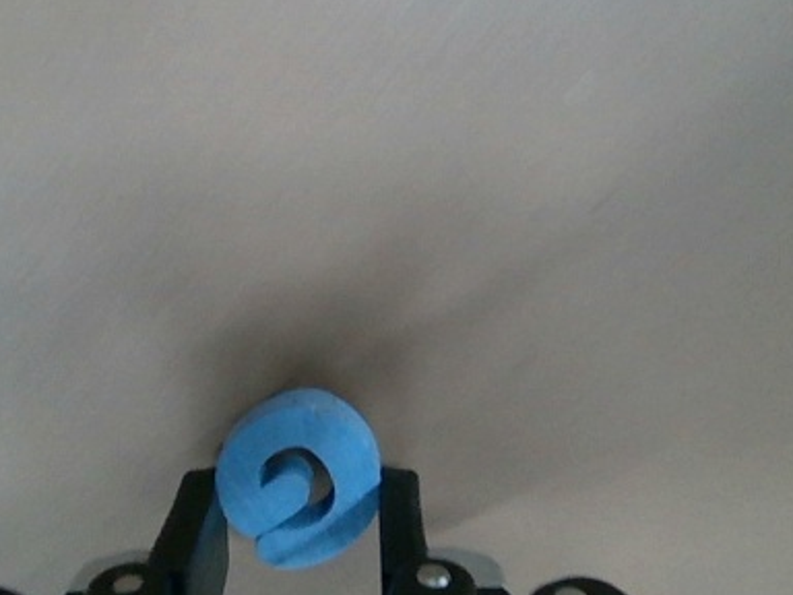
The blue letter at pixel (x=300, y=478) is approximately 3.0 cm in width.
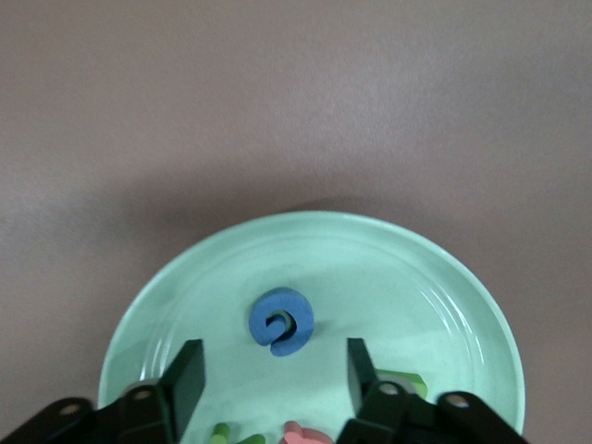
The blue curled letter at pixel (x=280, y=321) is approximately 3.3 cm in width.
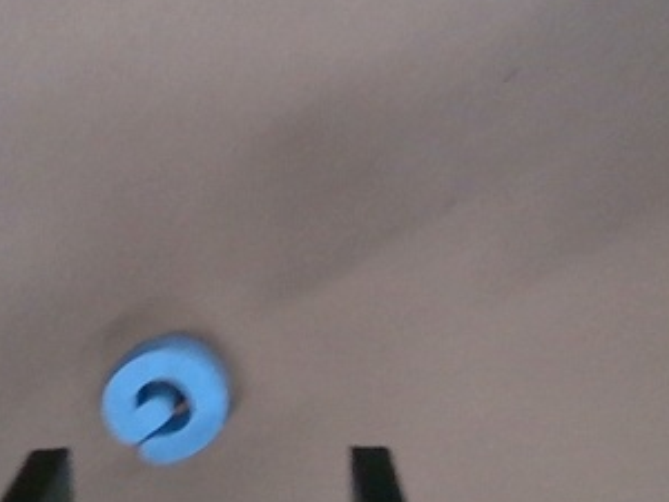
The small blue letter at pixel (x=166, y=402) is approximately 3.3 cm in width.
